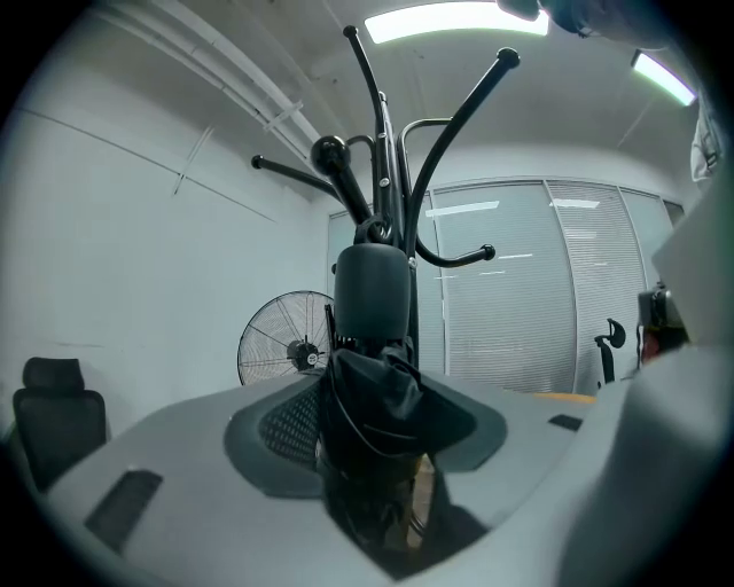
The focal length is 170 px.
- closest to cam between the black coat stand near [395, 172] and point [320, 259]?
- The black coat stand near [395, 172]
- the depth at point [396, 331]?
- 0.108m
- Find the difference in distance from the camera, point [276, 252] versus point [510, 336].
- 0.433m
